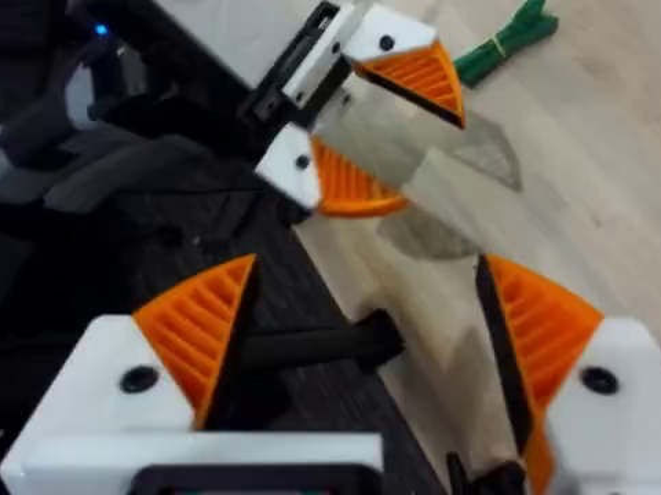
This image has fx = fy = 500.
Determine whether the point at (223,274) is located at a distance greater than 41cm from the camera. no
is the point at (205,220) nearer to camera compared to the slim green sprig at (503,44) no
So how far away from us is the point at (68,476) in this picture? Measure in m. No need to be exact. Its depth is about 0.12m.
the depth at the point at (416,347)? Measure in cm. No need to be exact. The camera is 47cm from the point at (416,347).
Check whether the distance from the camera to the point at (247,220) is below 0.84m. no
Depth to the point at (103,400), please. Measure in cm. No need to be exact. That's 17cm.
